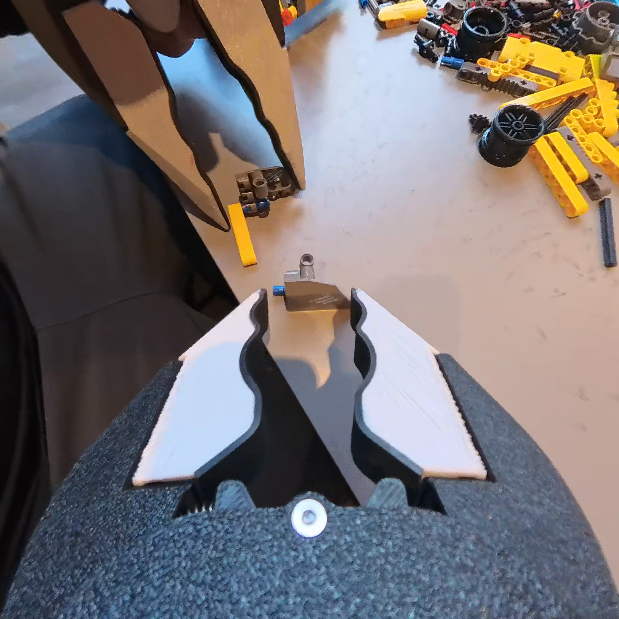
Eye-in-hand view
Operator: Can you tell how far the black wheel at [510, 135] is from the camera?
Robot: Estimated at 0.193 meters.
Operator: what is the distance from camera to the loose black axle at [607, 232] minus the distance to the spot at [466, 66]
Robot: Something like -0.038 meters.
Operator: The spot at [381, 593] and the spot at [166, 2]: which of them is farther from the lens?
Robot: The spot at [166, 2] sits farther back.
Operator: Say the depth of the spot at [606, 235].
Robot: About 0.185 meters.
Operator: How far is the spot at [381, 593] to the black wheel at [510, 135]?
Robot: Straight line: 0.241 meters.
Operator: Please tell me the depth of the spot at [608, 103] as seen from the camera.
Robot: 0.212 meters from the camera.
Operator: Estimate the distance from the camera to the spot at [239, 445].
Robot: Somewhere near 0.066 meters.
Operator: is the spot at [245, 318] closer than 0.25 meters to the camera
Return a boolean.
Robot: True
